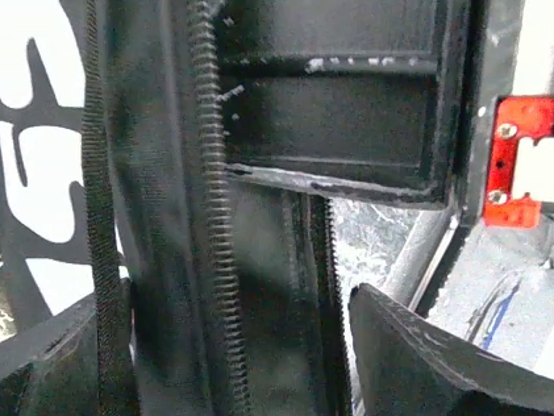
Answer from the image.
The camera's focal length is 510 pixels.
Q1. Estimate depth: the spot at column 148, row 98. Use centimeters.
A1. 10.2 centimeters

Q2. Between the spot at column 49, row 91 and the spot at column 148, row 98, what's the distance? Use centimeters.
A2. 16.1 centimeters

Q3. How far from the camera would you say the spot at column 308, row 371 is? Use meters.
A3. 0.128 meters

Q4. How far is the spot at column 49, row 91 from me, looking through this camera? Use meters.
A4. 0.237 meters

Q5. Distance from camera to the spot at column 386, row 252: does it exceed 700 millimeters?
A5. No

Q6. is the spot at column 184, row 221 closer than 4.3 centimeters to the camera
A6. No

